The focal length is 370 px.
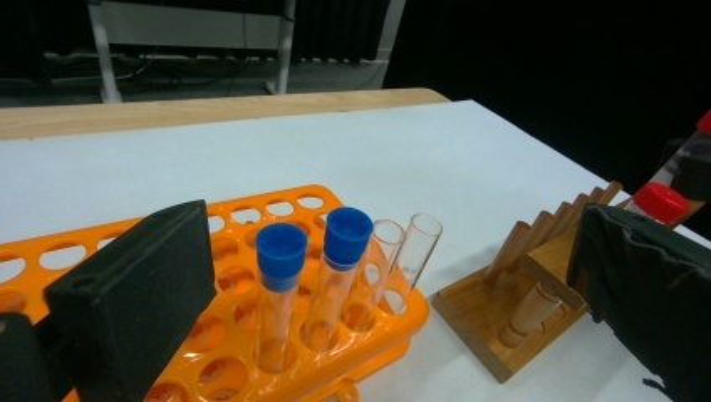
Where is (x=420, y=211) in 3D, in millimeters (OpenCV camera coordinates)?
(62, 10, 350)

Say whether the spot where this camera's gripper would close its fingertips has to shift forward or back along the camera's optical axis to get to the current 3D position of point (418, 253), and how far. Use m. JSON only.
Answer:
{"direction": "forward", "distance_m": 0.050}

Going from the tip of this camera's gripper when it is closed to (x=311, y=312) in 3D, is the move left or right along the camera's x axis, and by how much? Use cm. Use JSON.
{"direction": "left", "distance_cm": 2.8}

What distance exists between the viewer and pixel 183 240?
0.242ft

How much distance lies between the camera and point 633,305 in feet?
0.22

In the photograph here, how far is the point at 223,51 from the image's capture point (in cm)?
207.2

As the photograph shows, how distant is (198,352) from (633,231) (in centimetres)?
15.6

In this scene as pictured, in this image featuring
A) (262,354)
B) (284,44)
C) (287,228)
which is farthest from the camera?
(284,44)

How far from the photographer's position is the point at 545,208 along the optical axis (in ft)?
1.34

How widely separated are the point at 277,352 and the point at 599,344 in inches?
9.92

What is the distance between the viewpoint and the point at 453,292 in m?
0.26

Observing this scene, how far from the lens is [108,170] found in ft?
0.96

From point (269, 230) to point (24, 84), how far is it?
76.79 inches

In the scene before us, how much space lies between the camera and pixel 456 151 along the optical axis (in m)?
0.47

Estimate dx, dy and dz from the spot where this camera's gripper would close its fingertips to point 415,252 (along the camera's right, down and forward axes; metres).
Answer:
(0.017, 0.015, 0.049)

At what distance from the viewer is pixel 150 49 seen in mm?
1862

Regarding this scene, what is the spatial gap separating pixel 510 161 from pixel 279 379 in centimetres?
42.9

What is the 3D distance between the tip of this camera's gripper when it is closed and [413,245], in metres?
0.05

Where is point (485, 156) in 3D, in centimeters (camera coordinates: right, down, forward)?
(17.1, -6.0, 47.8)

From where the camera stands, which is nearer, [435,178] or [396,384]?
[396,384]

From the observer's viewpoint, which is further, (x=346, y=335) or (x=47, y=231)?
(x=47, y=231)

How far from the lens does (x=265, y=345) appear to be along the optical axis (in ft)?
0.47

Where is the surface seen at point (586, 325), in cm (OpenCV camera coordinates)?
(18.0, 9.7, 28.2)

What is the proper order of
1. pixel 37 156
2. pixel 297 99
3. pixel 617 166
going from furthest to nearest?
pixel 617 166 → pixel 297 99 → pixel 37 156

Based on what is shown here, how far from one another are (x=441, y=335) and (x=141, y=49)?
214.8 centimetres

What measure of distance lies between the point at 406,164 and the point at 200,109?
0.26m

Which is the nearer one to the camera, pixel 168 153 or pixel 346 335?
pixel 346 335
